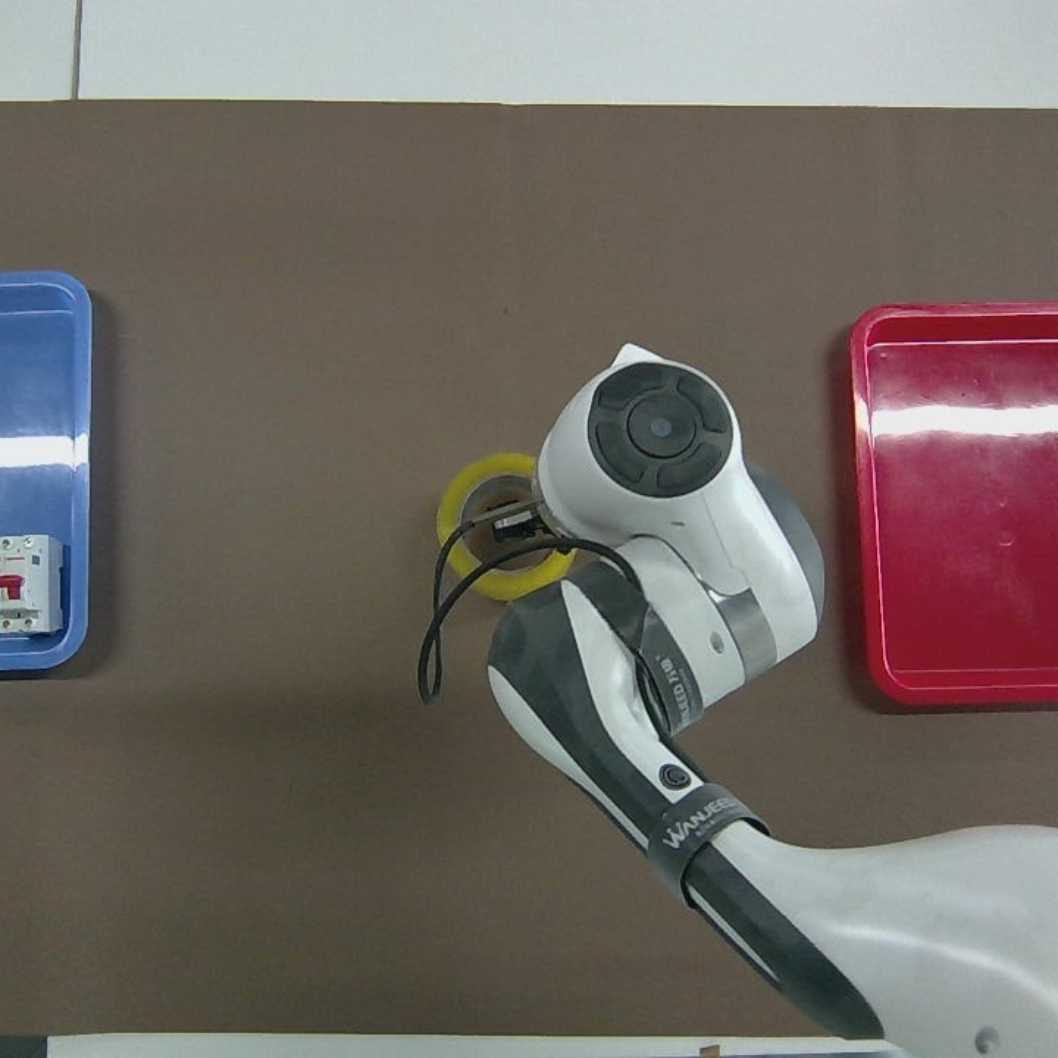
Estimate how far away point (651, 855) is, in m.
0.434
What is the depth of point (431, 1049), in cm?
81.1
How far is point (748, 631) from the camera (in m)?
0.502
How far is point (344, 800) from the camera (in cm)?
83.5
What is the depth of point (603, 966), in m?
0.815
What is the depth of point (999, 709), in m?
0.837
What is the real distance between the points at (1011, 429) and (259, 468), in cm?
64.5
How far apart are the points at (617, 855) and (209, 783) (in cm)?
34.4
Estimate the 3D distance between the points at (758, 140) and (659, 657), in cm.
58.7
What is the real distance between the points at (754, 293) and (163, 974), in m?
0.757
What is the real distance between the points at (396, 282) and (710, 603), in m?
0.497
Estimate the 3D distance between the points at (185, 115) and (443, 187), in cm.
23.8
